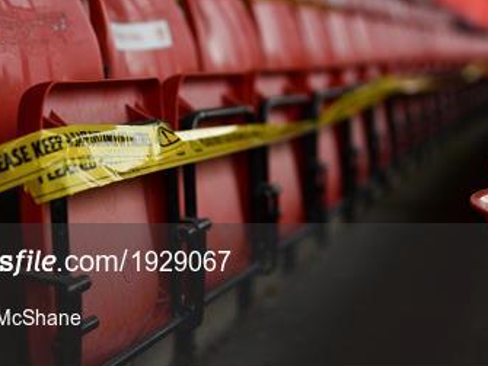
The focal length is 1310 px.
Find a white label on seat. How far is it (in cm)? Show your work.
Pixel: (142, 35)
Opposite edges: (114, 35), (169, 35)
Apparent size = 169 - 114 = 55 px
True size ~ 10.0 cm
Distance = focal length * true size / apparent size = 1310 * 10.0 / 55 = 238.2 cm
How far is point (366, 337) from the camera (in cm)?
268.9
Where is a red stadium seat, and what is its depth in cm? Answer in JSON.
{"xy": [48, 95], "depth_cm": 184.4}
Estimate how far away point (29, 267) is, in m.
1.801
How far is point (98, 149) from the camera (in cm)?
181.6
